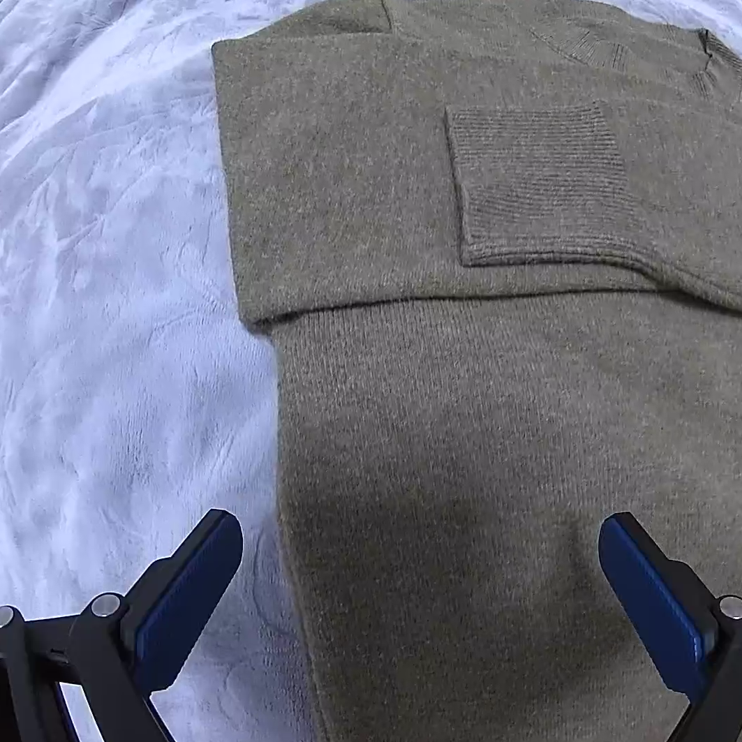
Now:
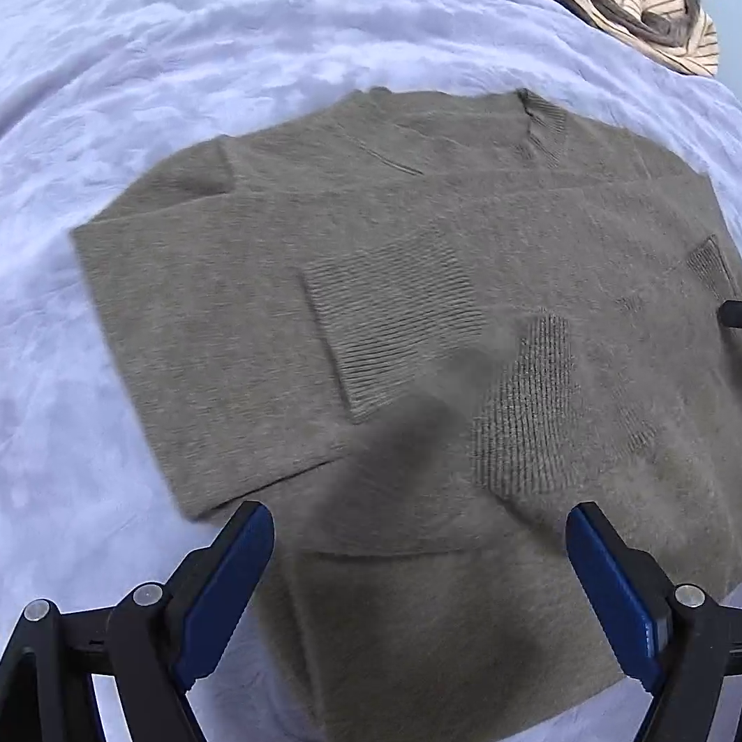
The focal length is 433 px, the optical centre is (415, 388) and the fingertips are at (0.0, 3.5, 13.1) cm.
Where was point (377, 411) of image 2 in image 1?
[492, 256]
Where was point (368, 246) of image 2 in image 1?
[522, 106]
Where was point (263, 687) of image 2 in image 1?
[254, 548]
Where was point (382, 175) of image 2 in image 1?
[548, 57]
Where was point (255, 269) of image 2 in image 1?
[396, 101]
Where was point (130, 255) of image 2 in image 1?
[267, 69]
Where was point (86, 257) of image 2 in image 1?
[221, 66]
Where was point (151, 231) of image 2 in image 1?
[295, 52]
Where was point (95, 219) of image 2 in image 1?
[240, 39]
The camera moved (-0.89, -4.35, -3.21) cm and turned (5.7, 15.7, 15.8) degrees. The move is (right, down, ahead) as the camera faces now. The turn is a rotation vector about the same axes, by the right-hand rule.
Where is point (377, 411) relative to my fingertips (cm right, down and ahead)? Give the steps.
In image 1: (492, 256)
Lens distortion: small
With the camera's turn undone = (492, 256) rotated by (-5.7, -15.7, -15.8) degrees = (341, 302)
Disparity in y = 302 - 411 = -109 px
Pixels from centre = 302 - 388 = -86 px
Depth = (focal length * move down - pixels from centre * move ahead) / disparity = (433 * (-4.35) - (-86) * (-3.21)) / (-109) = (-1883.55 - 276.06) / (-109) = -2159.61 / (-109) = 19.8 cm
Right of the camera = (x - centre x) * depth / focal length = (377 - 415) * 19.8 / 433 = -1.7 cm
Down from the camera = (y - centre y) * depth / focal length = (411 - 388) * 19.8 / 433 = 1.1 cm
From the fingertips = (right, down, depth) - fingertips = (-1.7, 1.1, 19.8) - (0.0, 3.5, 13.1) = (-1.7, -2.4, 6.7) cm
Between the fingers? no
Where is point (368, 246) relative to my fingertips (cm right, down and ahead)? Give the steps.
In image 1: (522, 106)
Lens distortion: too large to triangulate
Estimated depth ~ 21.8 cm
Right of the camera ~ -2.5 cm
Down from the camera ~ -7.5 cm
From the fingertips = (right, down, depth) - fingertips = (-2.5, -7.5, 21.8) - (0.0, 3.5, 13.1) = (-2.5, -11.0, 8.7) cm
Between the fingers? no
